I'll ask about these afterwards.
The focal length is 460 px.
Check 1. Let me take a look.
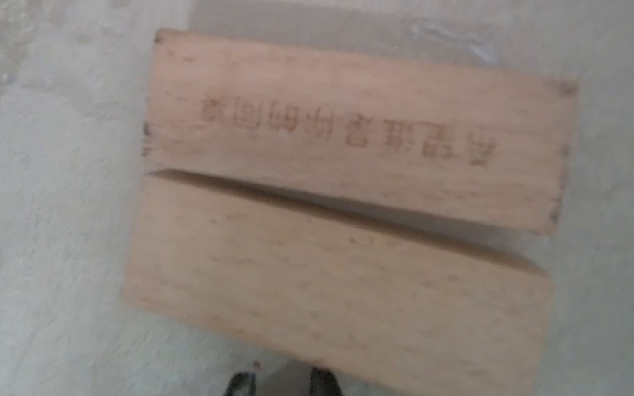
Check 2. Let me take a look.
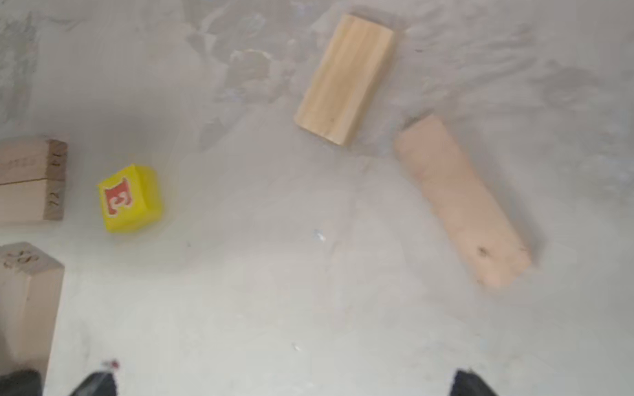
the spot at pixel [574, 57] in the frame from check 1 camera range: 91 millimetres.
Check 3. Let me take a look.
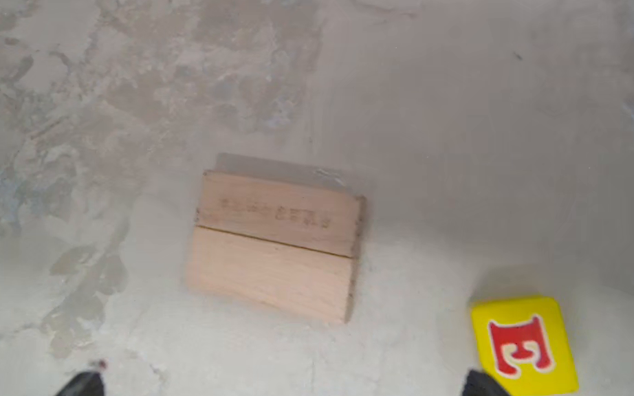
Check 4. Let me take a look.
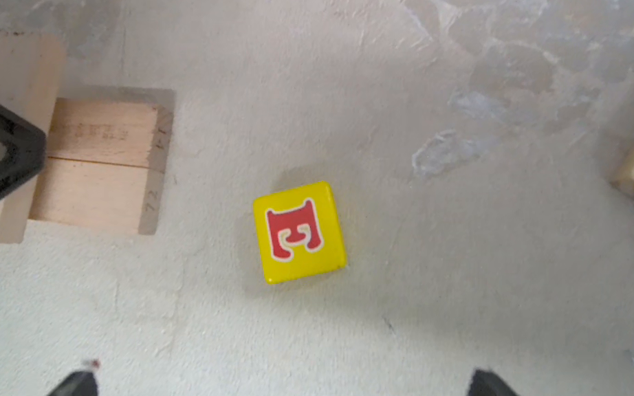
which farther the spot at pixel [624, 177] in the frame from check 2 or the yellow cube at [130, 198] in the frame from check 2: The yellow cube at [130, 198] in the frame from check 2.
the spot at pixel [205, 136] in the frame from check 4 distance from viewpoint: 194 millimetres.
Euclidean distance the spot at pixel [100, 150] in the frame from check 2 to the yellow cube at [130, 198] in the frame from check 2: 58 millimetres.
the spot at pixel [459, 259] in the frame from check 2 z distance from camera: 225 millimetres.
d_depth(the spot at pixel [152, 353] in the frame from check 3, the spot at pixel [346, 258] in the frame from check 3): 32 millimetres.
